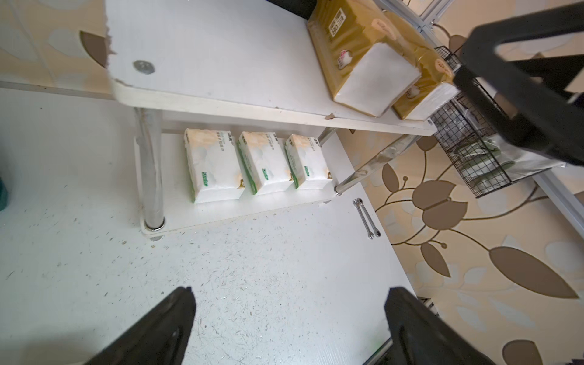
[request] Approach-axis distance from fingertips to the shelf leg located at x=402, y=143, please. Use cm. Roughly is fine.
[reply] 37 cm.
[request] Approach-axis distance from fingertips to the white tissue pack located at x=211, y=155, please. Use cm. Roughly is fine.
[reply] 31 cm.
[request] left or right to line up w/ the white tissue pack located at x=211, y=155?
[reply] Left.
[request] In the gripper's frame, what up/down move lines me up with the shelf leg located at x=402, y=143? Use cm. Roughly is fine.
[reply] 4 cm down.
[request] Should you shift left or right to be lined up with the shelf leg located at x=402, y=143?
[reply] Right.
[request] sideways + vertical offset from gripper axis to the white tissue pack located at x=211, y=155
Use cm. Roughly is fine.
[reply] 15 cm left, then 4 cm down.
